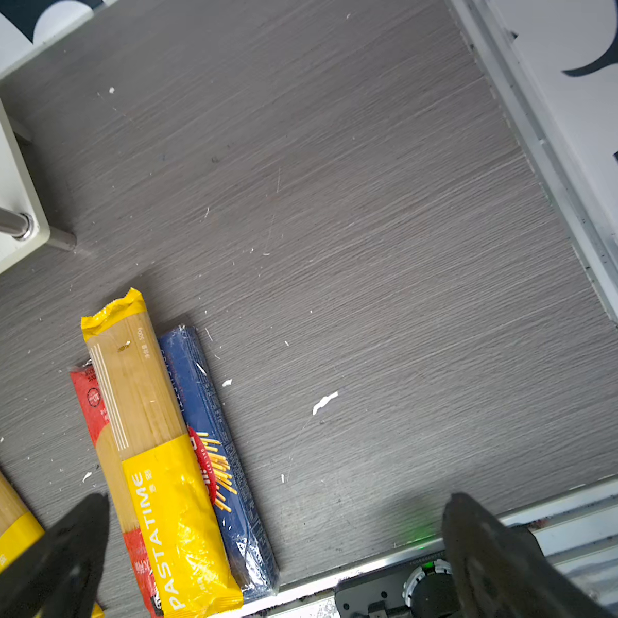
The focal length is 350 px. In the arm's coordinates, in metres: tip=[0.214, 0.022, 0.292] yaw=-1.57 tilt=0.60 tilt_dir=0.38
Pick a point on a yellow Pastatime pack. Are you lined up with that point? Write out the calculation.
Yellow Pastatime pack: pixel (179, 529)
Spot straight below the gripper: (353, 386)
Error right in the picture: about -0.166 m
Error up in the picture: about -0.128 m
Picture right, in the arm's axes = (cos(yaw), sin(yaw)) = (cos(-1.57), sin(-1.57)) = (0.001, -1.000)
Picture up, in the arm's axes = (-sin(yaw), cos(yaw)) = (1.000, 0.001)
Move = error right * picture right + error up * picture up = -0.166 * (0.001, -1.000) + (-0.128) * (1.000, 0.001) = (-0.128, 0.166) m
Target = tip + move = (0.214, 0.022) + (-0.128, 0.166) = (0.086, 0.188) m
Length of the move = sqrt((-0.128)^2 + 0.166^2) = 0.210 m
Lined up (within 0.02 m)? 0.210 >= 0.02, so no
